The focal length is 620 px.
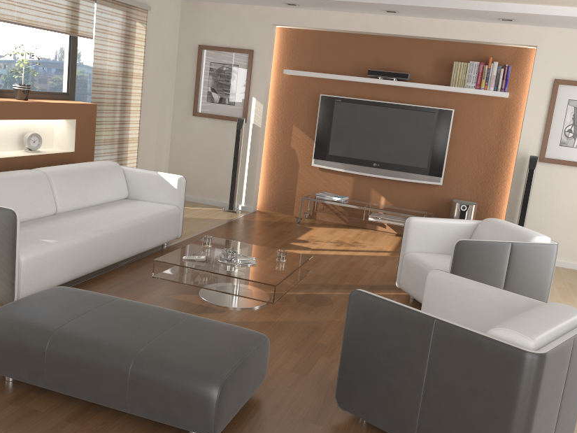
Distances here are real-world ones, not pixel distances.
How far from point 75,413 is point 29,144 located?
3500 millimetres

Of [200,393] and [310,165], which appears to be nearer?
[200,393]

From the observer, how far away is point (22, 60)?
5.48 metres

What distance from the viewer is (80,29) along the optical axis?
593 centimetres

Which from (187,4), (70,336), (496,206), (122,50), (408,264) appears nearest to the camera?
(70,336)

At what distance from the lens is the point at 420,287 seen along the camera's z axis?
15.6ft

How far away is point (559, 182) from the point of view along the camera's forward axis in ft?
22.1

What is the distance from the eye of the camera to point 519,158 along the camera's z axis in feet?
22.4

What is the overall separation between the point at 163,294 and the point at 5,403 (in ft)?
5.66

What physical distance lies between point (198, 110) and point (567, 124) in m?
4.31

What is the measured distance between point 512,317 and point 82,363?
1.89 metres

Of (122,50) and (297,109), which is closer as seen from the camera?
(122,50)

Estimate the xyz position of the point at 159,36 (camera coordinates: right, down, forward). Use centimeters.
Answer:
(-154, -215, 738)

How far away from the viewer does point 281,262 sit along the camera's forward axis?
15.0 ft

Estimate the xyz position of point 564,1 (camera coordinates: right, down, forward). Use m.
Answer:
(2.45, -1.90, 5.51)

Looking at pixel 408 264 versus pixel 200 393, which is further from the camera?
pixel 408 264

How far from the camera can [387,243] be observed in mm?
7014

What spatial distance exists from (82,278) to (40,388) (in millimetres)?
1706

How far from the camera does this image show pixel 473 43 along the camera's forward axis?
6995mm

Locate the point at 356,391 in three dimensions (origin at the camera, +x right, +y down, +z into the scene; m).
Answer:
(0.32, 0.83, 2.97)

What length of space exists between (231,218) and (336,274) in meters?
2.18

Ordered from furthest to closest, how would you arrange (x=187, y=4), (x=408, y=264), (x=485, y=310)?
(x=187, y=4), (x=408, y=264), (x=485, y=310)

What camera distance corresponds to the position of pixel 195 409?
2613 mm
